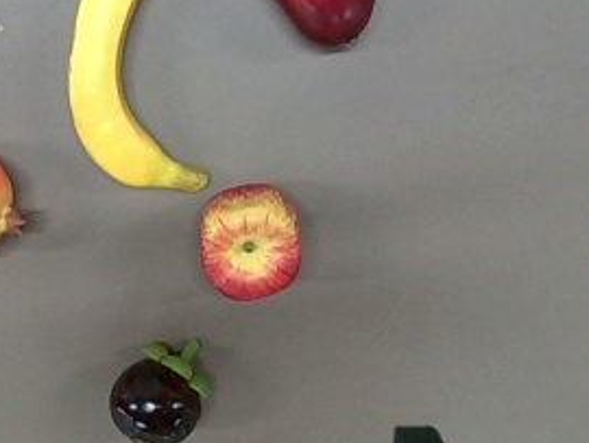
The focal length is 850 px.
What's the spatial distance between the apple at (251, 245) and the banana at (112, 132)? approximately 11.6 cm
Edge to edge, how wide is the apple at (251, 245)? approximately 6.2 cm
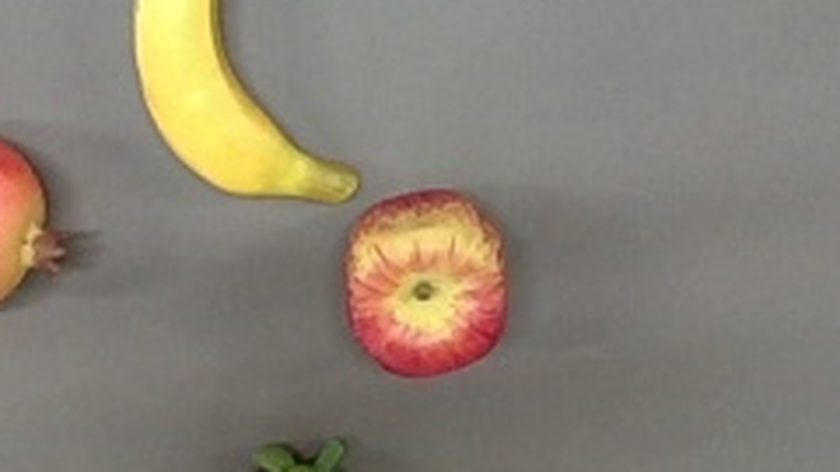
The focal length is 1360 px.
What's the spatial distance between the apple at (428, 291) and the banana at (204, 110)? approximately 11.6 cm
